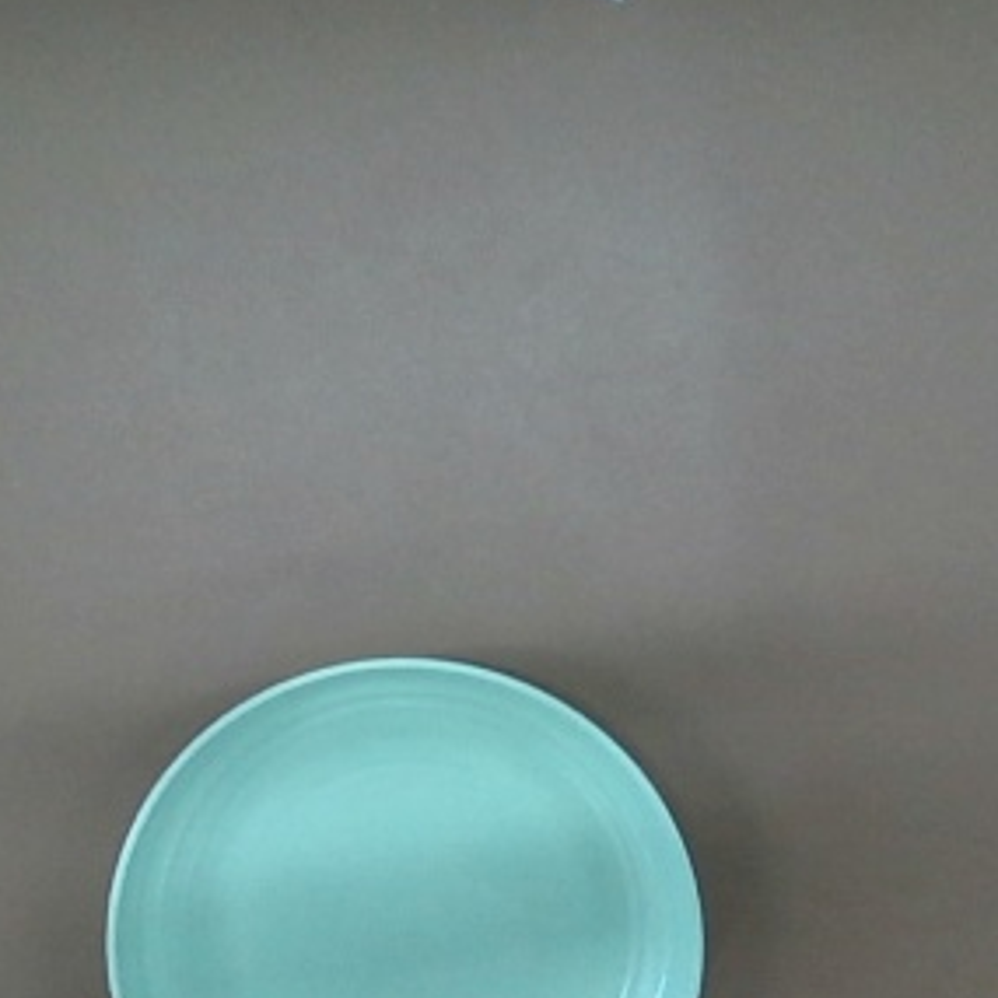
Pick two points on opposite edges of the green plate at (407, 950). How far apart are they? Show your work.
Real size ≈ 19.6 cm
Edges: (110, 943), (702, 943)
Apparent size = 702 - 110 = 592 px
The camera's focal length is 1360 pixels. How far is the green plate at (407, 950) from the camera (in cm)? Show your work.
Depth = focal length * real size / apparent size = 1360 * 19.6 / 592 = 45.0 cm
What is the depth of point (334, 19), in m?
0.44
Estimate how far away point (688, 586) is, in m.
0.46
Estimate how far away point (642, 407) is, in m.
0.45
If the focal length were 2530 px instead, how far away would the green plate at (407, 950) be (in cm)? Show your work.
Depth = focal length * real size / apparent size = 2530 * 19.6 / 592 = 83.8 cm
